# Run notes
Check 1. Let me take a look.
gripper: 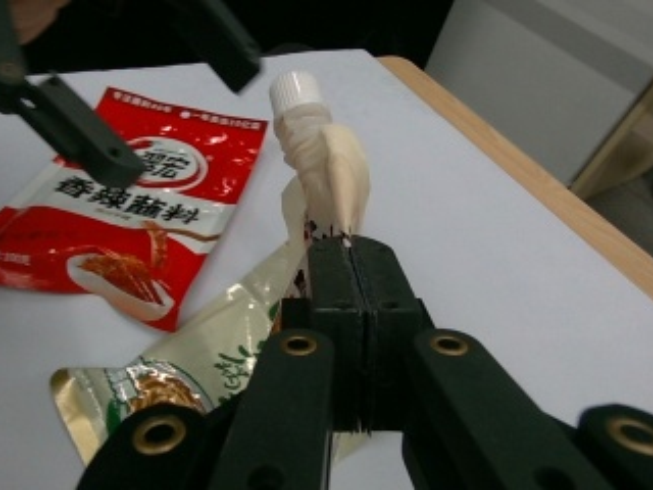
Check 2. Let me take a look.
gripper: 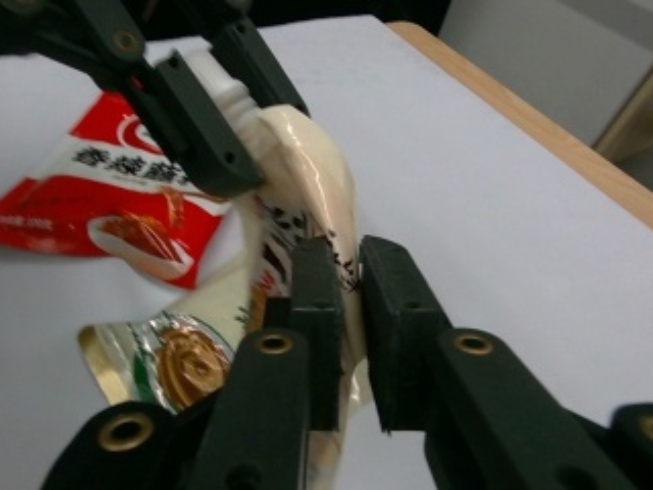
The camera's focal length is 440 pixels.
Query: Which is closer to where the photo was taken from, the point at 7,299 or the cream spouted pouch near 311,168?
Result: the cream spouted pouch near 311,168
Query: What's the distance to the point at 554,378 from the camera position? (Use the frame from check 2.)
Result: 0.9ft
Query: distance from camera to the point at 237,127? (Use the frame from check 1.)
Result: 1.3ft
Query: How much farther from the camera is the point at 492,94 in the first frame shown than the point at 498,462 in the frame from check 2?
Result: 4.9ft
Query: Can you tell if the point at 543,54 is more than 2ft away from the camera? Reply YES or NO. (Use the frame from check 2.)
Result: YES
